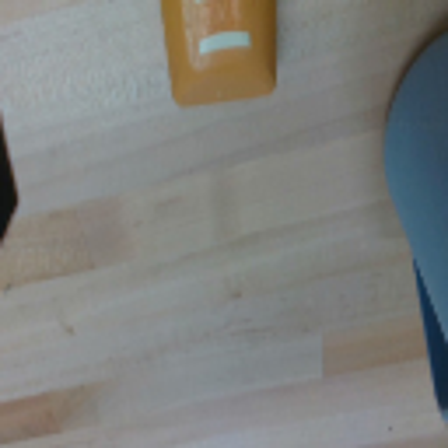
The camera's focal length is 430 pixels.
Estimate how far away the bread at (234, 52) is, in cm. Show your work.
Real span ≈ 4.0 cm
Edges: (169, 52), (274, 52)
Span in the image = 274 - 169 = 105 px
Depth = focal length * real span / span in the image = 430 * 4.0 / 105 = 16.4 cm
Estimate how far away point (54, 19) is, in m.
0.18
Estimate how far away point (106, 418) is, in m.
0.31
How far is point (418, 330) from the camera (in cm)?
28.4
